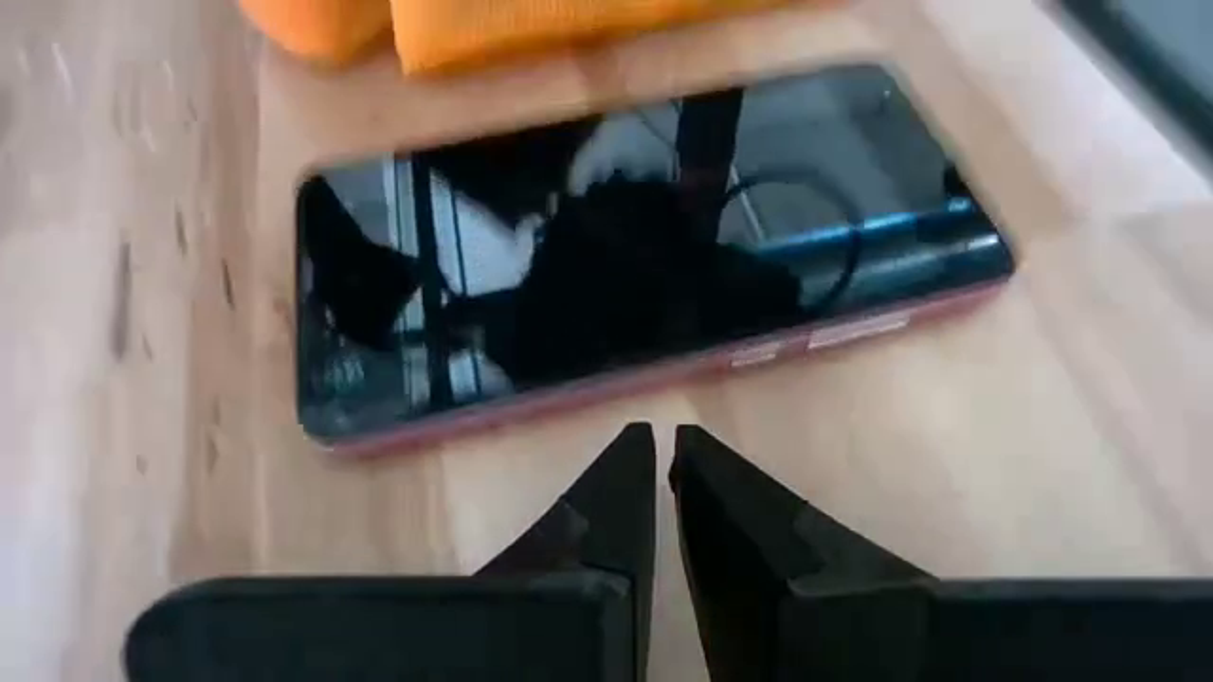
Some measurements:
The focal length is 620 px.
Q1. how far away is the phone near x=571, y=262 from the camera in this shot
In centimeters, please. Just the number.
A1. 13.1

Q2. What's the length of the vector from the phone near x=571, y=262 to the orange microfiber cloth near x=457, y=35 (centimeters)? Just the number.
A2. 7.8

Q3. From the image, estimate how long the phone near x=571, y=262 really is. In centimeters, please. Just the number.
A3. 14.7

